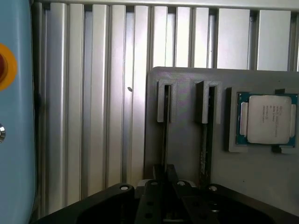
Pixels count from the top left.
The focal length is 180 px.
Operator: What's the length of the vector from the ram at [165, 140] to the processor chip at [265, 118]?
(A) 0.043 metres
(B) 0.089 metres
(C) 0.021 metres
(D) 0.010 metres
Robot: (B) 0.089 metres
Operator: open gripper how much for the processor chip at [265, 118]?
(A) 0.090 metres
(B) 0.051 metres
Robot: (B) 0.051 metres
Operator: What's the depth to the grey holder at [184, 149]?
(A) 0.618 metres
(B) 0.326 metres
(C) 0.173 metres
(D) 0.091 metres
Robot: (C) 0.173 metres
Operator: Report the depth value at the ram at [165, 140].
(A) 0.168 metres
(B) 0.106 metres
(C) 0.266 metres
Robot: (A) 0.168 metres
